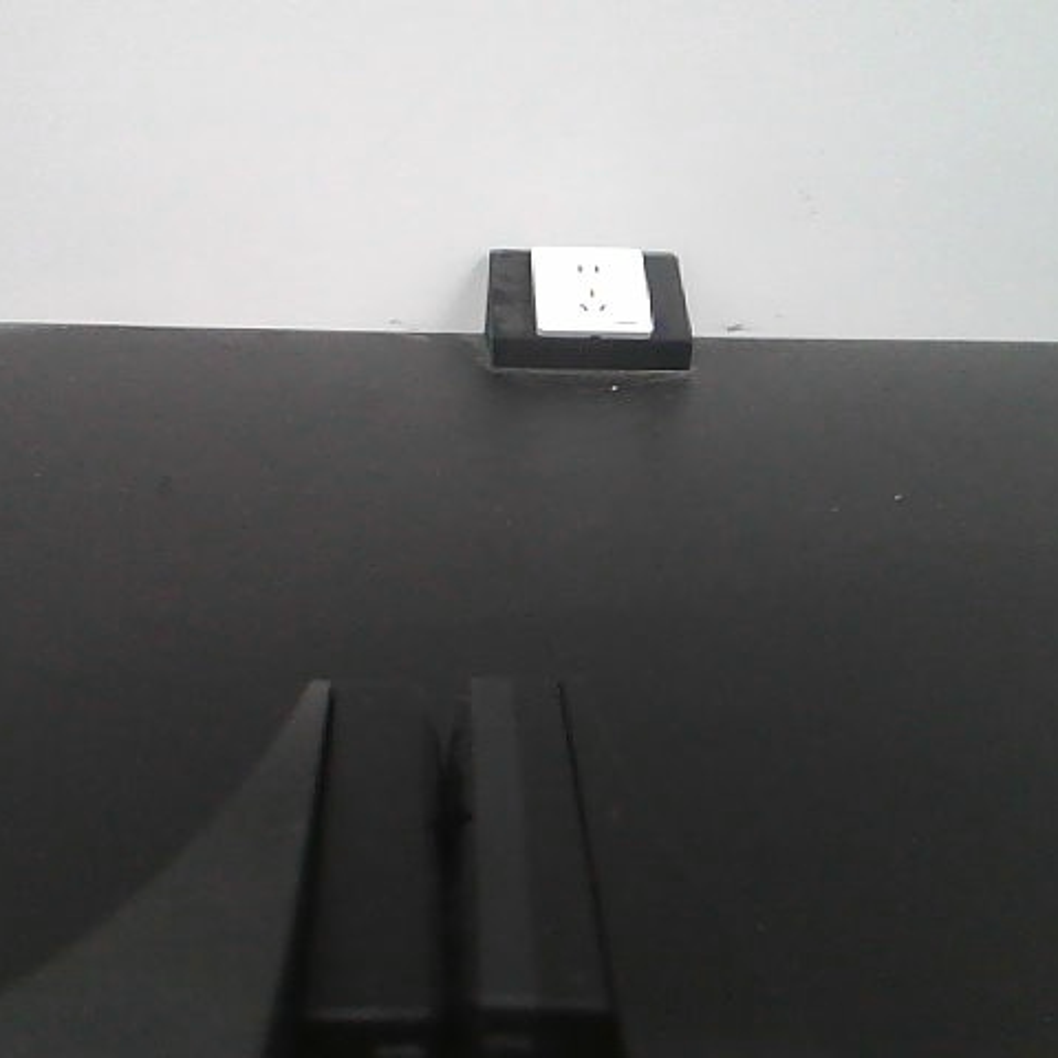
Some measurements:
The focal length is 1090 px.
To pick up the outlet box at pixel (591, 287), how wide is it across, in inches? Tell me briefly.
Around 3.3 inches across.
